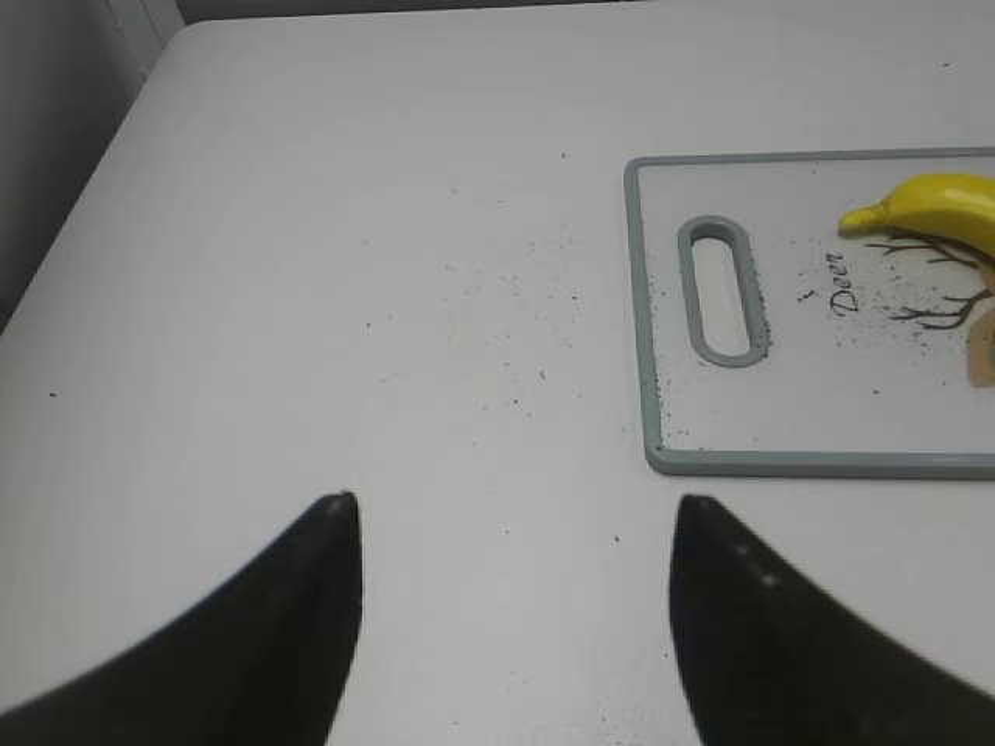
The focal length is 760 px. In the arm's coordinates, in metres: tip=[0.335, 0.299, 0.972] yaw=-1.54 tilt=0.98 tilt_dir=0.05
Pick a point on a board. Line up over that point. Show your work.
Board: at (653, 311)
Spot straight below the gripper: below the image
Error right in the image ≈ 0.075 m
Error up in the image ≈ 0.222 m
Image right, in the arm's axes = (cos(yaw), sin(yaw)) = (cos(-1.54), sin(-1.54)) = (0.031, -1.000)
Image up, in the arm's axes = (-sin(yaw), cos(yaw)) = (1.000, 0.031)
Move = error right * image right + error up * image up = 0.075 * (0.031, -1.000) + 0.222 * (1.000, 0.031) = (0.224, -0.068) m
New position = tip + move = (0.335, 0.299) + (0.224, -0.068) = (0.559, 0.231) m
Length of the move = sqrt(0.224^2 + (-0.068)^2) = 0.234 m
Lined up before the move (within 0.02 m)? 0.234 >= 0.02, so no
